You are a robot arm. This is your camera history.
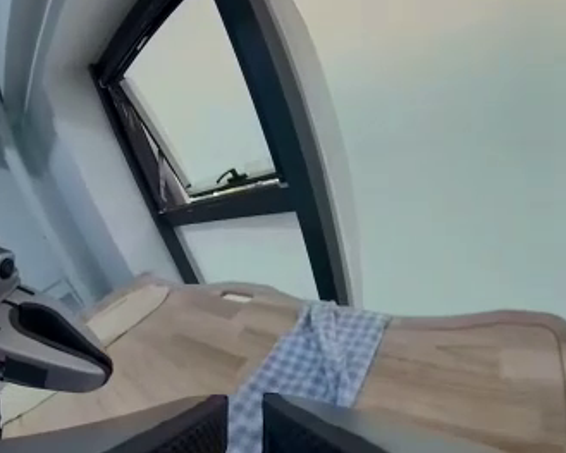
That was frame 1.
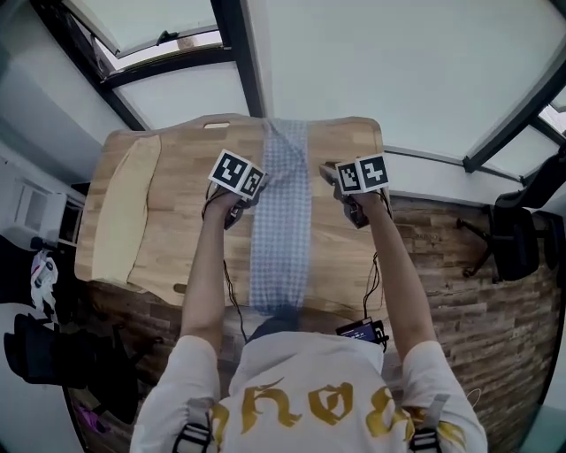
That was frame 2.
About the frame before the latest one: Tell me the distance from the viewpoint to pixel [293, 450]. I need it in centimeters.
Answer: approx. 7.2 centimetres
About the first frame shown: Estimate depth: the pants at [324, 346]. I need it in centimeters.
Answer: approx. 40.5 centimetres
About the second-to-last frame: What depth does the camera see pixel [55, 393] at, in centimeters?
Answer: approx. 42.4 centimetres
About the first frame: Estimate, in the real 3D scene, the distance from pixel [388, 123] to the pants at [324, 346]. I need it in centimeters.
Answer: approx. 58.8 centimetres
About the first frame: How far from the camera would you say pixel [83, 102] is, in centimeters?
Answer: approx. 103.2 centimetres
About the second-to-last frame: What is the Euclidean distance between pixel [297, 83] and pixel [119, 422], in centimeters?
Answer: approx. 81.7 centimetres
